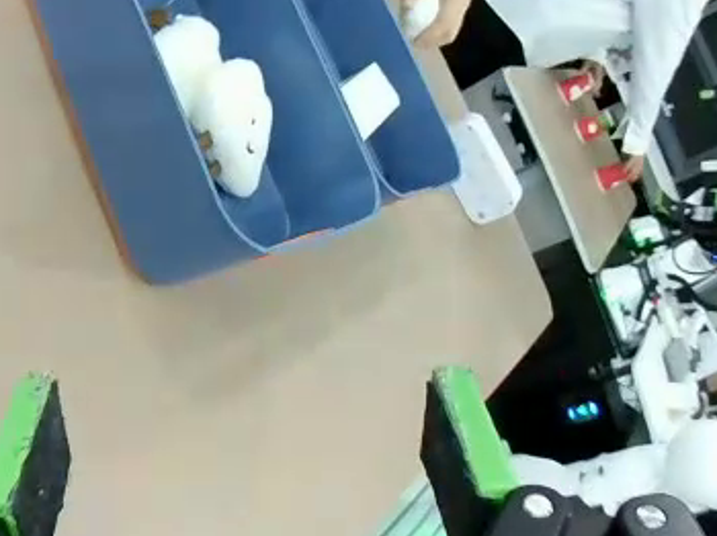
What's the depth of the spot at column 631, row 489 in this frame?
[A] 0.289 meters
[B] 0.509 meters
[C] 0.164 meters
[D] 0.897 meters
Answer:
D
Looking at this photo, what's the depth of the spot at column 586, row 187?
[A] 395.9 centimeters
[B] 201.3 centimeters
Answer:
B
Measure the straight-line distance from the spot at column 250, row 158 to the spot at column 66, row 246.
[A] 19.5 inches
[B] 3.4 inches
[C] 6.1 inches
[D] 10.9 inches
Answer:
C
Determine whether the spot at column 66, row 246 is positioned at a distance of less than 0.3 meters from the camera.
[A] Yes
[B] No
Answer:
B
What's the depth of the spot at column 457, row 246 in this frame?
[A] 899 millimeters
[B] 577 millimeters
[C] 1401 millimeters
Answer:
A
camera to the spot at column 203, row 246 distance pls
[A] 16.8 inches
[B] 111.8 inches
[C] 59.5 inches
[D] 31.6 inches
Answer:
A
